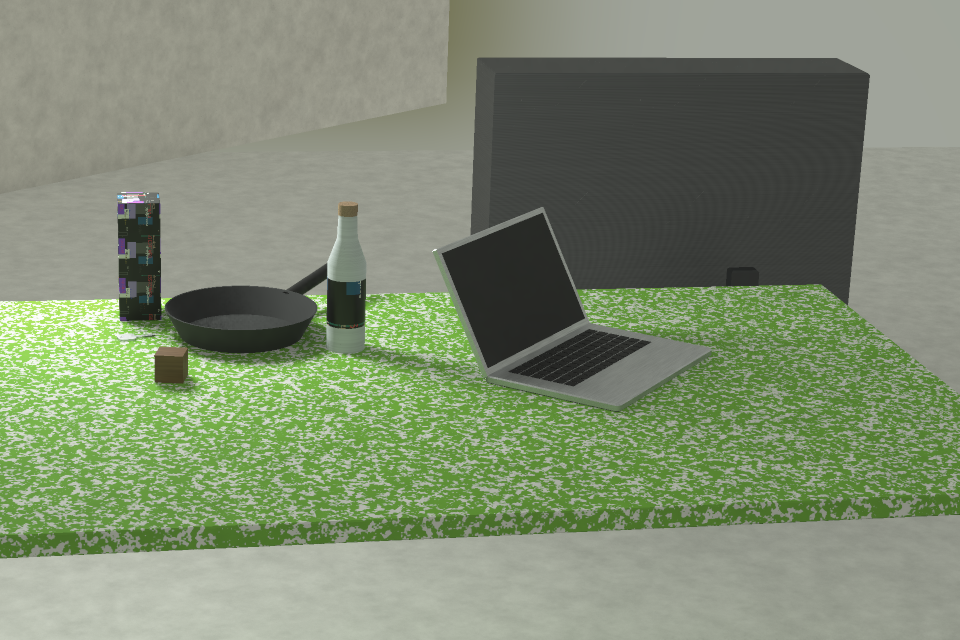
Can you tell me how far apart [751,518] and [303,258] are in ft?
12.688

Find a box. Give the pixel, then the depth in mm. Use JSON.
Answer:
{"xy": [139, 256], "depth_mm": 3217}

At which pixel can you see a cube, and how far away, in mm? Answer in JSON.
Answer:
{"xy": [171, 365], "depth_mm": 2958}

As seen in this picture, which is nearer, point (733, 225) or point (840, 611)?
point (840, 611)

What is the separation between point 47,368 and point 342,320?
0.450 metres

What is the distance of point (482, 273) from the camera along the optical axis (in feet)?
10.120

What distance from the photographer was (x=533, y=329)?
3.151 m

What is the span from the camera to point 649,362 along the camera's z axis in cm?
310.4

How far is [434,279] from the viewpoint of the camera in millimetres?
6174

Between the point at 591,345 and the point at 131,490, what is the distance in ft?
2.893

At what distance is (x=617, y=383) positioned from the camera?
300.4 cm

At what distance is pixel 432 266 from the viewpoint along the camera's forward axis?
20.711 ft

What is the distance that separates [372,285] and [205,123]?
187.3 centimetres

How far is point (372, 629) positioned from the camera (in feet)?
12.680

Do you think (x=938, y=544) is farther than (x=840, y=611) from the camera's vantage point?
Yes

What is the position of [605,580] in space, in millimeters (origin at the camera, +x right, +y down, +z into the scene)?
(256, 531, 4119)

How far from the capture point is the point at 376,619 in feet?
12.818

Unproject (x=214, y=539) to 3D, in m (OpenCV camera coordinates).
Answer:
(-0.325, 0.268, 2.474)

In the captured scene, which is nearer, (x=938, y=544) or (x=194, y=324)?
(x=194, y=324)
